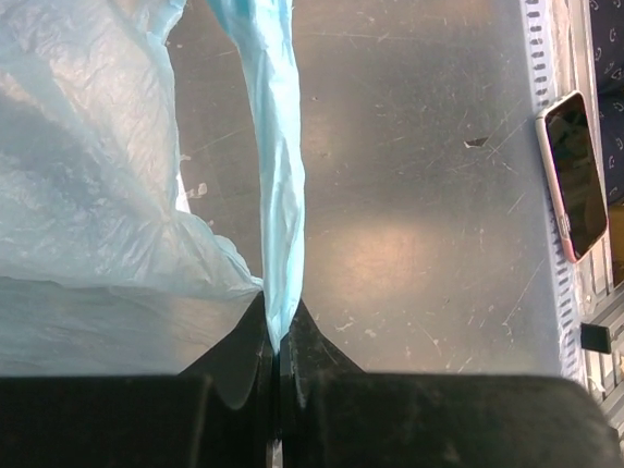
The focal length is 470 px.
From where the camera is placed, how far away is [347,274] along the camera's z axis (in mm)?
309

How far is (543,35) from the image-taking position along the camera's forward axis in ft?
1.449

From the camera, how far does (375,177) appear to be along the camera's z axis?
1.053 feet

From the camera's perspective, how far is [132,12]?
0.218 meters

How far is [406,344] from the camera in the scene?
0.347m

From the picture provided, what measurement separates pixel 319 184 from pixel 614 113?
22.25 inches

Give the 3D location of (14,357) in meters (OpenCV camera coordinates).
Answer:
(-0.129, 0.054, 0.195)

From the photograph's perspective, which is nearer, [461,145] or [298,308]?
[298,308]

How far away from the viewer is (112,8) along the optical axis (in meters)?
0.211

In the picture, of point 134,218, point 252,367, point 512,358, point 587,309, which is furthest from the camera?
point 587,309

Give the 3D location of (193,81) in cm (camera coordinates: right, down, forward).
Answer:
(-6.1, -7.9, 24.0)

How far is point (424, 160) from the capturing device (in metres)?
0.350

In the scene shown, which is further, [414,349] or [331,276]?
[414,349]

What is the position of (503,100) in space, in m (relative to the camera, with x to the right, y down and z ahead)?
(0.161, -0.112, 0.408)

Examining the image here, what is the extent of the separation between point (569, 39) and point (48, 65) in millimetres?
467

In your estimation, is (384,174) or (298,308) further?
(384,174)

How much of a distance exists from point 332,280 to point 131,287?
0.128 m

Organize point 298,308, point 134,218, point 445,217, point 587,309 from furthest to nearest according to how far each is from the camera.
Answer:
point 587,309, point 445,217, point 134,218, point 298,308

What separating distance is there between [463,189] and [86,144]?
282 mm

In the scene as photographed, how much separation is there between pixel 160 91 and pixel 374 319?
7.86 inches

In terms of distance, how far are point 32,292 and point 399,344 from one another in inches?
9.47

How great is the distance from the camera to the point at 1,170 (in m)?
0.185

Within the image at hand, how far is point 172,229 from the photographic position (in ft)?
0.749
